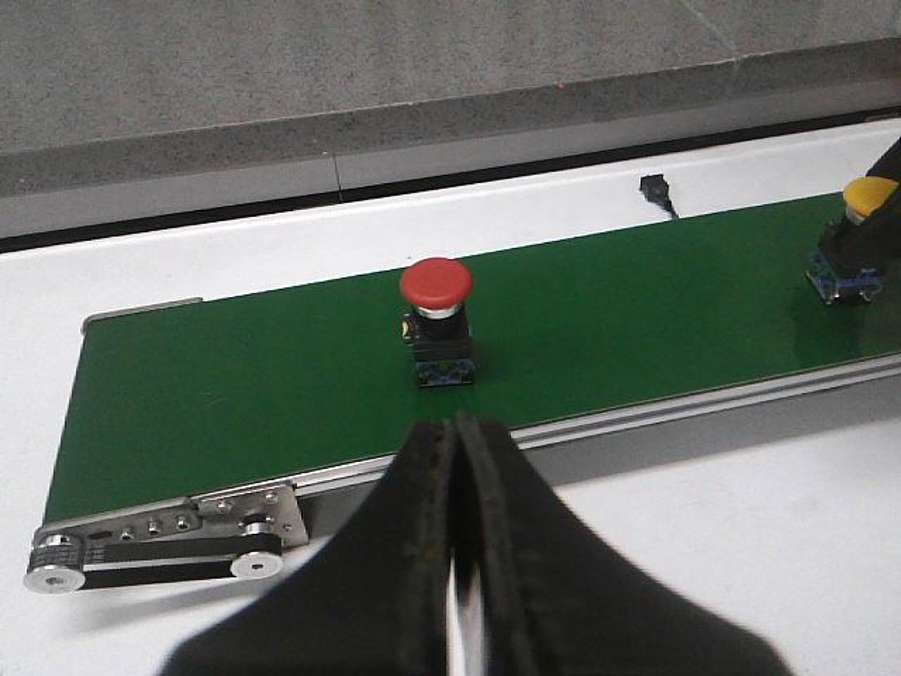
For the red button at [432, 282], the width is 3.6 centimeters.
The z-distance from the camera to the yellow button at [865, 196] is 38.0 centimeters.
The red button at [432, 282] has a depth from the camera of 35.2 centimeters.
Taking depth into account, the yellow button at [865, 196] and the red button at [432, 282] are 24.2 centimeters apart.
